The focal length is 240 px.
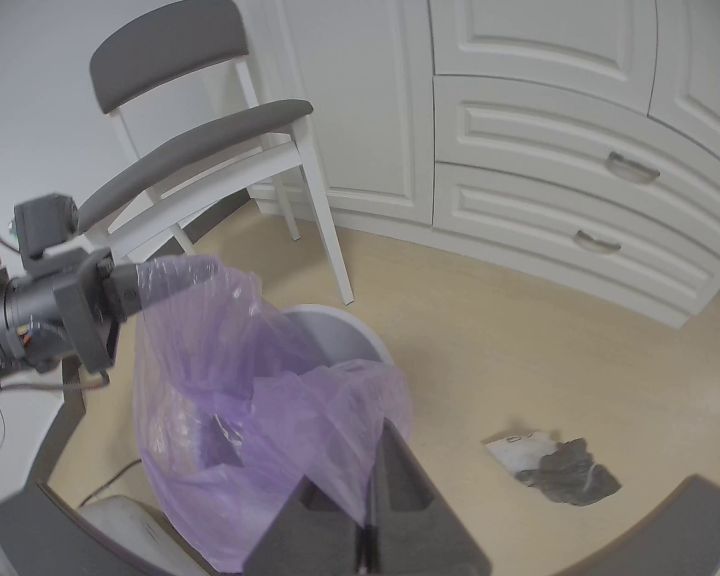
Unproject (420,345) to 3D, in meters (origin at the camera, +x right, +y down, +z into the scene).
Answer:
(0.127, 0.120, 0.484)

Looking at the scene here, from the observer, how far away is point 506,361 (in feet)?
1.391

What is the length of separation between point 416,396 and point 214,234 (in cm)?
107.3

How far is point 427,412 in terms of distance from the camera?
1.278 ft

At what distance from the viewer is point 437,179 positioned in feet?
1.704

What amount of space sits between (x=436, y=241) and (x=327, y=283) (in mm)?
331

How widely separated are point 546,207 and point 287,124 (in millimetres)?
514

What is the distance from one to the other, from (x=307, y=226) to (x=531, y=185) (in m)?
0.723

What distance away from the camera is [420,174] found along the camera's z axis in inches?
21.01

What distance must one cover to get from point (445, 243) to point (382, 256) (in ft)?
0.607

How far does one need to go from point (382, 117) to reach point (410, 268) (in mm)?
384

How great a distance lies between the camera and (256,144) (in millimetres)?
565

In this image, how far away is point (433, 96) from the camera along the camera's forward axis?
15.13 inches

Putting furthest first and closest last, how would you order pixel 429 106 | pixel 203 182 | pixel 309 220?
1. pixel 309 220
2. pixel 429 106
3. pixel 203 182

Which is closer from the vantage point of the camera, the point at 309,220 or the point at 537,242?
the point at 537,242

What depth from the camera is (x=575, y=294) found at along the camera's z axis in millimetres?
489

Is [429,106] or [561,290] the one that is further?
[561,290]

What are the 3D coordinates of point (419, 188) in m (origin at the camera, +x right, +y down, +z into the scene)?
(0.148, -0.247, 0.562)

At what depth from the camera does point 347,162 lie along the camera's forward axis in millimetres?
613

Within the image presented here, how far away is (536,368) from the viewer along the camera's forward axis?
1.310 ft

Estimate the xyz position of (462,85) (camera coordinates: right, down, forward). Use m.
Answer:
(0.188, -0.375, 0.341)

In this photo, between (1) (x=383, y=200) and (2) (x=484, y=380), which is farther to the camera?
(1) (x=383, y=200)

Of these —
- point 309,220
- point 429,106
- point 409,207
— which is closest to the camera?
point 429,106
